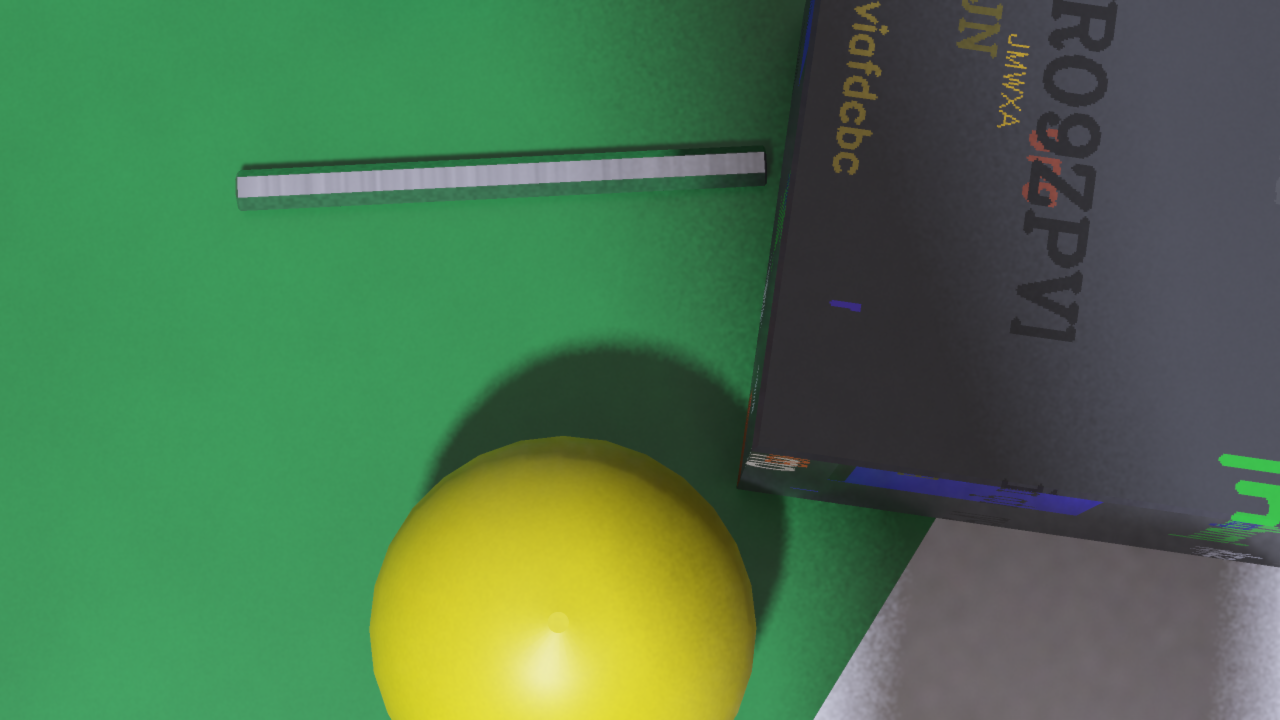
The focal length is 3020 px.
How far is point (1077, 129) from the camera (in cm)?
41.5
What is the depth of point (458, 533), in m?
0.425
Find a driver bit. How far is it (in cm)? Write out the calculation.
Position in the image: (501, 178)
Edges: (236, 190), (766, 165)
Size in the image = sqrt((766 - 236)**2 + (190 - 165)**2) = 531 px
Physical size ~ 8.4 cm
Distance from the camera = focal length * physical size / size in the image = 3020 * 8.4 / 531 = 47.8 cm
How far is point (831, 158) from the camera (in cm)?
41.5
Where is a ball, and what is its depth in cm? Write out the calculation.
Position in the image: (563, 593)
Edges: (377, 578), (748, 578)
Size in the image = 748 - 377 = 371 px
Physical size ~ 5.4 cm
Distance from the camera = focal length * physical size / size in the image = 3020 * 5.4 / 371 = 44.0 cm
